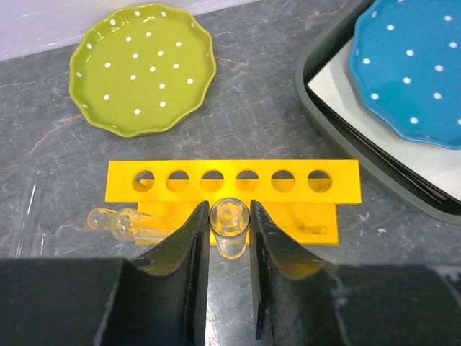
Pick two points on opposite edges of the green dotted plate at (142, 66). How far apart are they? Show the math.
Real size ≈ 19.0 cm
Opposite edges: (70, 81), (213, 57)
Apparent size = sqrt((213 - 70)^2 + (81 - 57)^2) = 145 px
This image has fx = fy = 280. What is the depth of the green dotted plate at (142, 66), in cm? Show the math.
Depth = focal length * real size / apparent size = 280 * 19.0 / 145 = 36.7 cm
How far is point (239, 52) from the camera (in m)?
0.388
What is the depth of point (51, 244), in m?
0.340
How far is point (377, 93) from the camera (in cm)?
30.9
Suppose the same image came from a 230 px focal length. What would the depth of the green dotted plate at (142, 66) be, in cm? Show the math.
Depth = focal length * real size / apparent size = 230 * 19.0 / 145 = 30.1 cm
